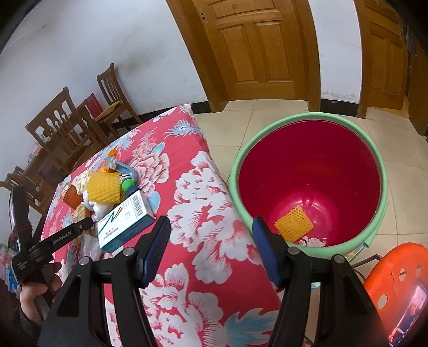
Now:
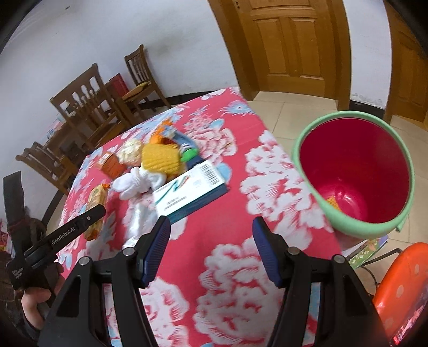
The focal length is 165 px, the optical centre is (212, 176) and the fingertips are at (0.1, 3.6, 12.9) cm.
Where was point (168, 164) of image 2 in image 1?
[111, 194]
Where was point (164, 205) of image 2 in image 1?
[103, 235]
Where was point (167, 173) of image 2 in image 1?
[112, 203]
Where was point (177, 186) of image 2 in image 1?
[113, 217]
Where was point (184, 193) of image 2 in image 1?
[117, 224]
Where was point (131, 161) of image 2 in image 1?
[85, 192]
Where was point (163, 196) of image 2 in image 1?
[104, 226]
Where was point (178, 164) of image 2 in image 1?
[119, 194]
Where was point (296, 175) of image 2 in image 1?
[221, 200]
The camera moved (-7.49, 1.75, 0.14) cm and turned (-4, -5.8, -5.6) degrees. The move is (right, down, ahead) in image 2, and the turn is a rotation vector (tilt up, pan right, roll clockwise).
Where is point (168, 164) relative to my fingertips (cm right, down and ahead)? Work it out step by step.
Match in image 1: (111, 194)
Lens distortion: too large to triangulate
Depth ~ 22.1 cm
Right of the camera = (x - centre x) * depth / focal length = (168 - 212) * 22.1 / 165 = -5.9 cm
Down from the camera = (y - centre y) * depth / focal length = (164 - 176) * 22.1 / 165 = -1.6 cm
Offset = (right, down, depth) - fingertips = (-5.9, -1.6, 22.1) - (0.1, 3.6, 12.9) = (-6.0, -5.2, 9.2) cm
Would closing now pinch that exact spot? no
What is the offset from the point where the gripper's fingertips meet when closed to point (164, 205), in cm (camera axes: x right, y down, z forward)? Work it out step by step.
Match in image 1: (103, 235)
Lens distortion: too large to triangulate
Depth ~ 19.3 cm
Right of the camera ~ -5.9 cm
Down from the camera ~ 3.5 cm
Offset = (right, down, depth) - fingertips = (-5.9, 3.5, 19.3) - (0.1, 3.6, 12.9) = (-6.0, -0.1, 6.4) cm
Would closing now pinch that exact spot? no
